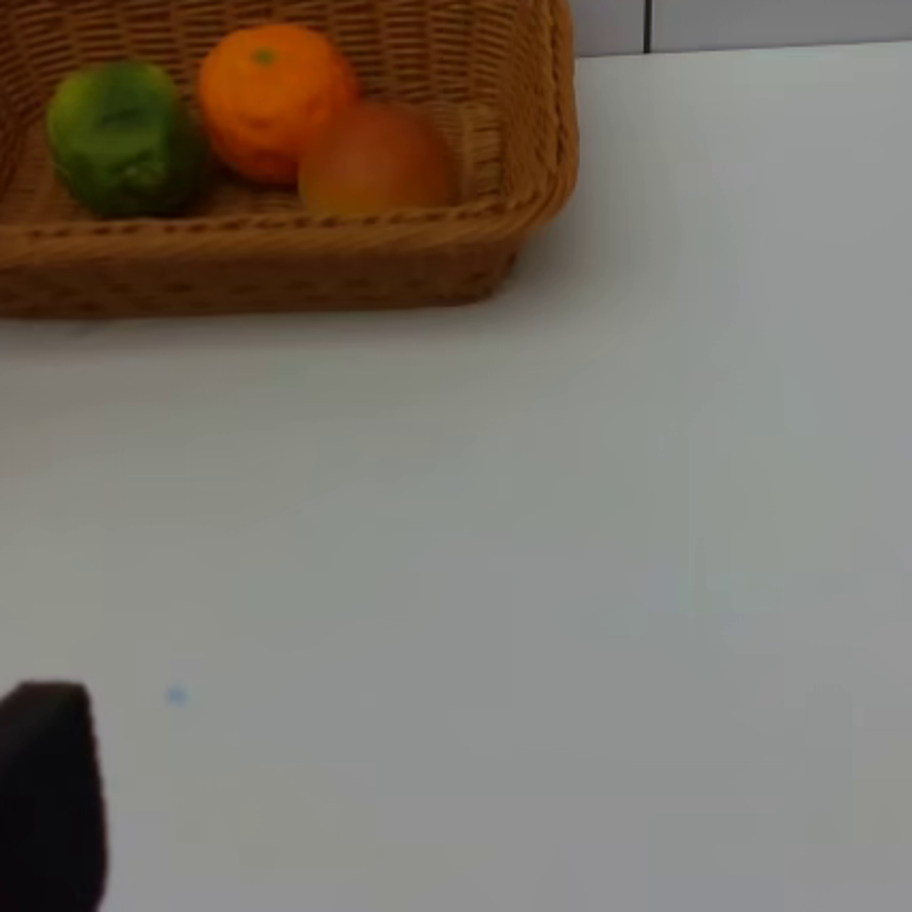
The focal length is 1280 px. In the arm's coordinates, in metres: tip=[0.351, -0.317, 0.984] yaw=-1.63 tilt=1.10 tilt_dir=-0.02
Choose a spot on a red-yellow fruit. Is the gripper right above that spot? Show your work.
Red-yellow fruit: at (380, 156)
Going straight down, the gripper lands: below the image
Error right in the image ~ -0.069 m
Error up in the image ~ 0.360 m
Image right, in the arm's axes = (cos(yaw), sin(yaw)) = (cos(-1.63), sin(-1.63)) = (-0.059, -0.998)
Image up, in the arm's axes = (-sin(yaw), cos(yaw)) = (0.998, -0.059)
Move = error right * image right + error up * image up = -0.069 * (-0.059, -0.998) + 0.360 * (0.998, -0.059) = (0.363, 0.048) m
Goal = tip + move = (0.351, -0.317) + (0.363, 0.048) = (0.714, -0.269) m
Length of the move = sqrt(0.363**2 + 0.048**2) = 0.366 m
Lined up (within 0.02 m)? 0.366 >= 0.02, so no
